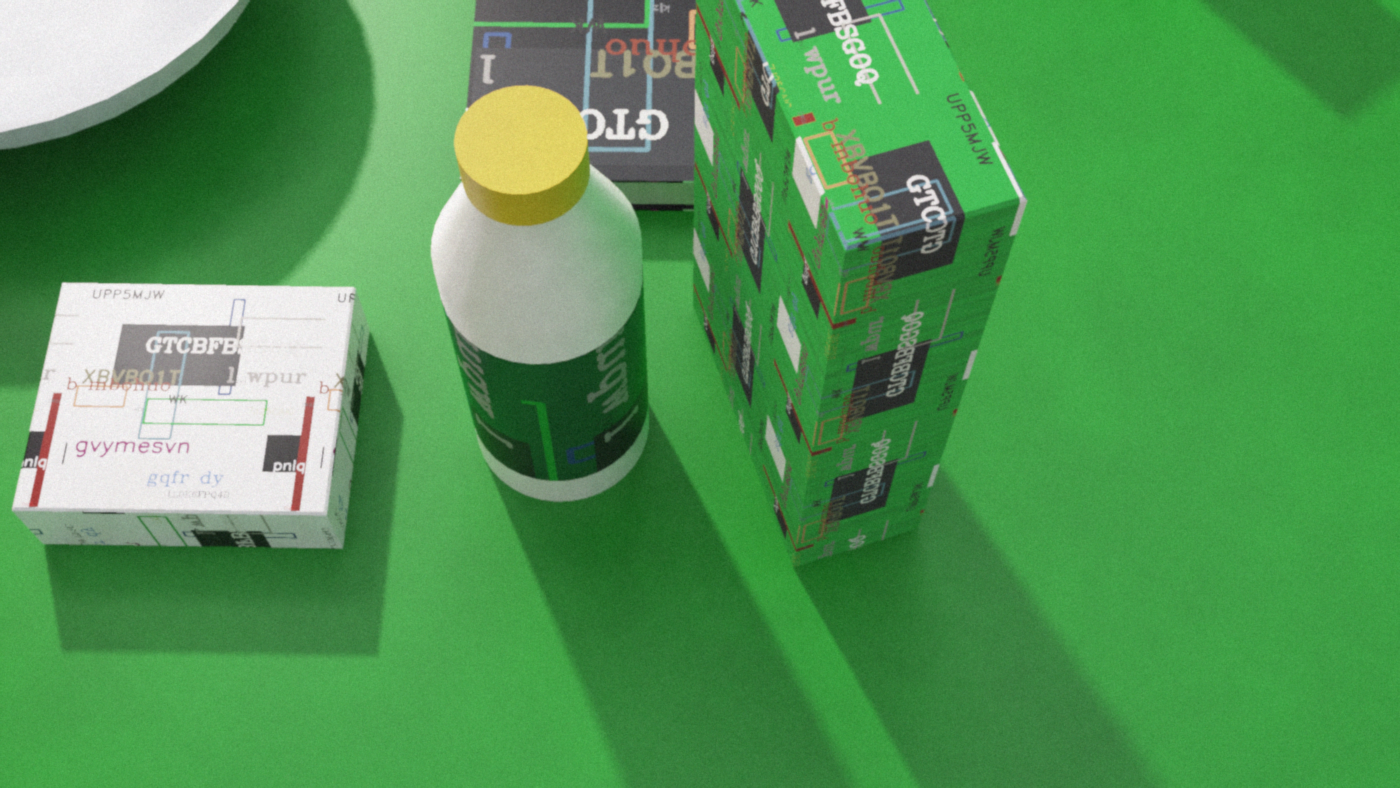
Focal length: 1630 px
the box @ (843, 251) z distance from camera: 0.325 metres
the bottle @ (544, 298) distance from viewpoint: 0.391 metres
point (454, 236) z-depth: 0.393 metres
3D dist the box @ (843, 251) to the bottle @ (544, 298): 0.093 metres
